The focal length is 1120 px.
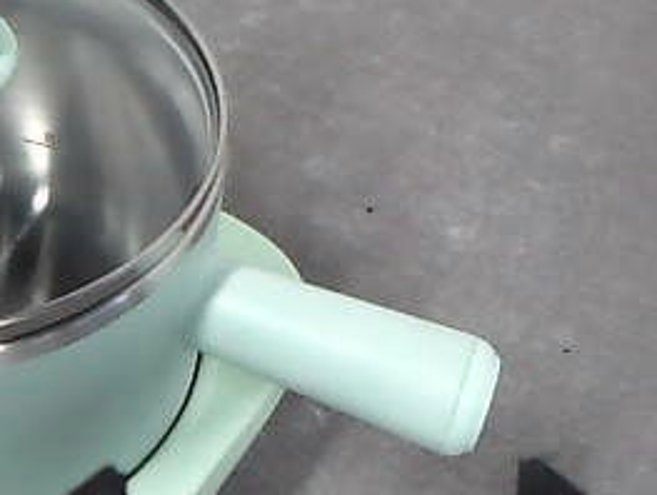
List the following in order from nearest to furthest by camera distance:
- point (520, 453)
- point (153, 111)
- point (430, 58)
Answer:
point (153, 111) → point (520, 453) → point (430, 58)

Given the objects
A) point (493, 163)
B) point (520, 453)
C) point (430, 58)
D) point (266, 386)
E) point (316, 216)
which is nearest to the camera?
point (266, 386)

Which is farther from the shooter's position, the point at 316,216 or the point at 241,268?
the point at 316,216

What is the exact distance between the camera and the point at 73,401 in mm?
274

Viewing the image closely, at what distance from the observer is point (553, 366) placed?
45.1 centimetres

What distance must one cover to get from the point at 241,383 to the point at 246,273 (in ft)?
0.213

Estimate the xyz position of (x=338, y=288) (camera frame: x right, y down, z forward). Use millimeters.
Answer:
(4, 17, 462)

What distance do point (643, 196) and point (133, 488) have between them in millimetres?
302

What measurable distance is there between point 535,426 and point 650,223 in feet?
0.443

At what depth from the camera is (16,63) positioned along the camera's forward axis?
11.11 inches

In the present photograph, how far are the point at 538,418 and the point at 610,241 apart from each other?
4.29 inches

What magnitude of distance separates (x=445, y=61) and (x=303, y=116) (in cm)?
9.1

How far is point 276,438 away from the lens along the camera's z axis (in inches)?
16.09

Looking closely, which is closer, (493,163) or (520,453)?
(520,453)

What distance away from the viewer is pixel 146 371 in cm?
29.2

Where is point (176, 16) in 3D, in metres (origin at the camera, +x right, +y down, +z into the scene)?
(-0.043, -0.066, 0.320)

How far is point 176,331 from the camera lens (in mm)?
290

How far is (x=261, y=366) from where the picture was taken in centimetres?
29.8

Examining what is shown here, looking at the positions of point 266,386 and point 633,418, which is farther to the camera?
point 633,418

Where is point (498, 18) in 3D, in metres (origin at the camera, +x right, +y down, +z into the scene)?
(0.092, -0.124, 0.607)

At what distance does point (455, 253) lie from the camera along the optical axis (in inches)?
19.09

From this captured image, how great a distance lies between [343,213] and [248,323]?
0.201 metres

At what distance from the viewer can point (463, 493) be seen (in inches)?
15.94
